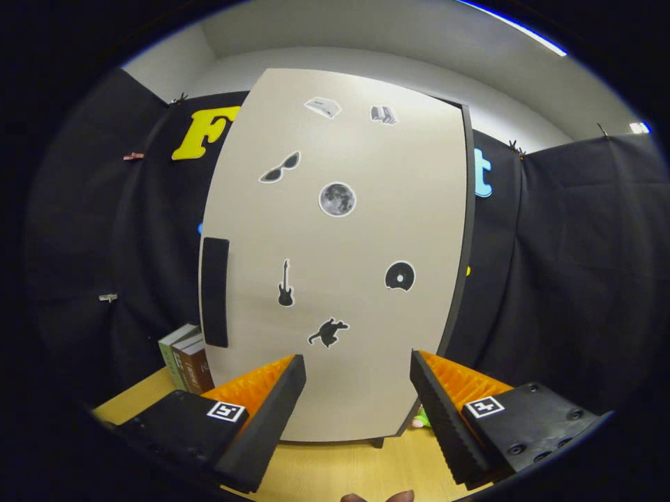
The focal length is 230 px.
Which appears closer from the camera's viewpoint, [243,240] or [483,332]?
[243,240]

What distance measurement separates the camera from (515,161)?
0.741 metres

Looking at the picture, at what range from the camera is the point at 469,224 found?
0.961ft

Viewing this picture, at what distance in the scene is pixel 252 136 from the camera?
0.262 meters

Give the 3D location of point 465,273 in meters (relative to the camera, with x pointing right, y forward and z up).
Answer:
(0.190, 0.296, -0.037)

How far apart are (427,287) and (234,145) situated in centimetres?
35.2

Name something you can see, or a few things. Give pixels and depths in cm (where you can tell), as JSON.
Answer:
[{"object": "wooden tabletop", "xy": [351, 470]}, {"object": "tall pale cabinet door", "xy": [337, 251], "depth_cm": 28.6}]

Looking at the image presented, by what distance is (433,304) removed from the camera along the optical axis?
29.8cm

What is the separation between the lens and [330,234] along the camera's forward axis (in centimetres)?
28.4

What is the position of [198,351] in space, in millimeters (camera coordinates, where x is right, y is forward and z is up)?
(-318, 405, -254)

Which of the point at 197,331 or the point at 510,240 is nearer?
the point at 197,331

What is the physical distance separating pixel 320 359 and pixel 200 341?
36.2 centimetres

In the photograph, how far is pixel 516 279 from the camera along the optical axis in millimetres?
728

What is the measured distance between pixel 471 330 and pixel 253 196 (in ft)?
3.174

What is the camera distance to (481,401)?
6.1 cm

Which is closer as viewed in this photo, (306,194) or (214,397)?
(214,397)

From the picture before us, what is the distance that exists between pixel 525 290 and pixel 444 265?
29.54 inches

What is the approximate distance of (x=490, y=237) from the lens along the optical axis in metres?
0.773
